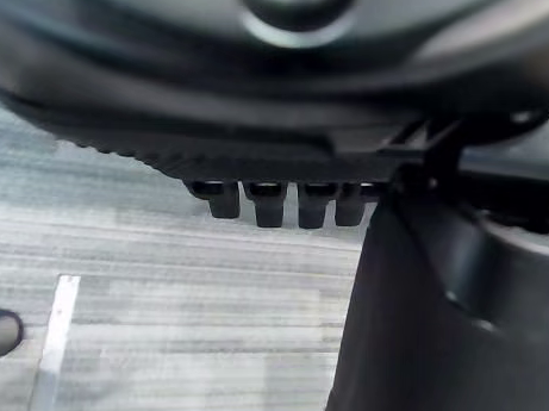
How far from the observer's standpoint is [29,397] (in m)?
0.47

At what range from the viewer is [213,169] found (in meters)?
0.07

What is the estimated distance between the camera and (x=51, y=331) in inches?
20.00

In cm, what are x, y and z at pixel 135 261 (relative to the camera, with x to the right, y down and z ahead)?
(-21.7, 8.9, 56.5)

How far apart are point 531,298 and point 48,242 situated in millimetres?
630

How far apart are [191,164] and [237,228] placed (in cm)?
55.5

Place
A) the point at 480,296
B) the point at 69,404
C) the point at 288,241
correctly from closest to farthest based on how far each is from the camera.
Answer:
the point at 480,296, the point at 69,404, the point at 288,241

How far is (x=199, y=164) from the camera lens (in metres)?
0.07

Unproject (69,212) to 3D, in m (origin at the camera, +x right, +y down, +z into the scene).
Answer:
(-0.315, 0.013, 0.571)

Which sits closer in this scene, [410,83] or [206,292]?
[410,83]

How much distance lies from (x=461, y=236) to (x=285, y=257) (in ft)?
1.92

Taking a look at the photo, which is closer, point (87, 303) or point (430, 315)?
point (430, 315)

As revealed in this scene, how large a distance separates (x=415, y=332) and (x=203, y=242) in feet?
1.87

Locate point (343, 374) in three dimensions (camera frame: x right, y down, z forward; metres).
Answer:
(0.012, 0.031, 0.061)

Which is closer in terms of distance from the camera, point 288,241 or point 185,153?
point 185,153

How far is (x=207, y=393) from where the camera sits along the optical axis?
51.9 centimetres

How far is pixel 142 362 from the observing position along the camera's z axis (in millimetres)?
516

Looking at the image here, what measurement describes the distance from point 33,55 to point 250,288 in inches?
22.37

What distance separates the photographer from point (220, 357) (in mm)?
540

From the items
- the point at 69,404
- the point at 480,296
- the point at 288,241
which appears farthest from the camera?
the point at 288,241

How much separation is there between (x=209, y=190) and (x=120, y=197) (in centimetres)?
54.4

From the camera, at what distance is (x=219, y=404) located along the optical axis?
518 mm

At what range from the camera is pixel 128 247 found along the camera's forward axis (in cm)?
57.1
